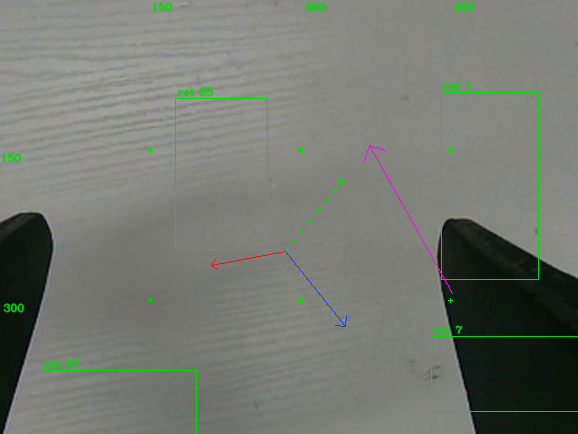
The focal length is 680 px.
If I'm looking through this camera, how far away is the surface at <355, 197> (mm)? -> 315 mm.
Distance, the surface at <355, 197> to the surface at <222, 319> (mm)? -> 82 mm.
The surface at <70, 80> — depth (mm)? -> 285 mm.
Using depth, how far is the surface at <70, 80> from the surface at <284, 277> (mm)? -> 129 mm.
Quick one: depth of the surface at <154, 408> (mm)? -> 302 mm.
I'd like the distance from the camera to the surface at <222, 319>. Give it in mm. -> 305 mm.
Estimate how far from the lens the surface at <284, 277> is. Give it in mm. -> 310 mm.
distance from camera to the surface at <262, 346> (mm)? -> 310 mm.
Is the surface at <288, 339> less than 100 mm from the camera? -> No.
